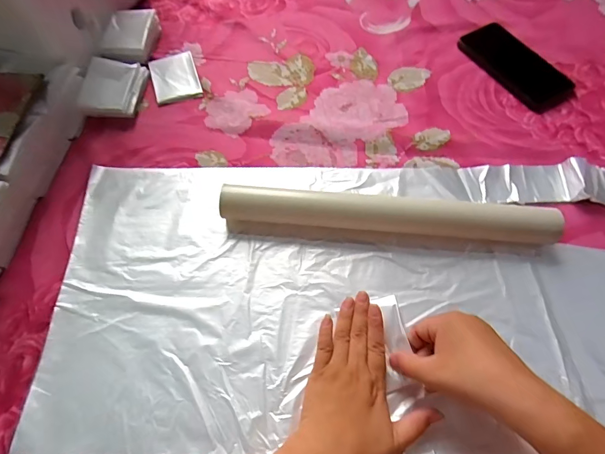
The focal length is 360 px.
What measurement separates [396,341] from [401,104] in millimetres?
319

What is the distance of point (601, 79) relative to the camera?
50.9 centimetres

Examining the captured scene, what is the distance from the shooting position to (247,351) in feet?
1.17

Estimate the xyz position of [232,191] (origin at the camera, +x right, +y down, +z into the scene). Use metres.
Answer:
(-0.076, -0.038, 0.393)

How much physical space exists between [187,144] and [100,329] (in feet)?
0.79

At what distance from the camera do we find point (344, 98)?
507 mm

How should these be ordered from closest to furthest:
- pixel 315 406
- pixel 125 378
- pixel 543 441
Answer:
pixel 543 441, pixel 315 406, pixel 125 378

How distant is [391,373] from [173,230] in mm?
277

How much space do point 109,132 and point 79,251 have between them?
16.9 cm

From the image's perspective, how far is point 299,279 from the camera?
389 millimetres

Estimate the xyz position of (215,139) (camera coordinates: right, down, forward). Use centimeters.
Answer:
(-11.3, -11.4, 47.7)

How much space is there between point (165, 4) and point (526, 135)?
0.58 metres

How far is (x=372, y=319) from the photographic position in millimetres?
349

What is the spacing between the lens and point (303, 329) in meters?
0.36

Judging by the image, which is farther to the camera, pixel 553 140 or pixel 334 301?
pixel 553 140

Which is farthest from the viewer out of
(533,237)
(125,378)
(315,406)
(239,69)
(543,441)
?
(239,69)

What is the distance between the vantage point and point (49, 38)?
43.6cm

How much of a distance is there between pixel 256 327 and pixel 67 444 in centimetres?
18.8

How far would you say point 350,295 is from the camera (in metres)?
0.38

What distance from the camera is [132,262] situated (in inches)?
15.69

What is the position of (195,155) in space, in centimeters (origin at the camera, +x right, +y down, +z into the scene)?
(-13.6, -9.1, 46.4)

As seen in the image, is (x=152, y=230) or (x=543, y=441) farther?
(x=152, y=230)

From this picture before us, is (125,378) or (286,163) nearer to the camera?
(125,378)
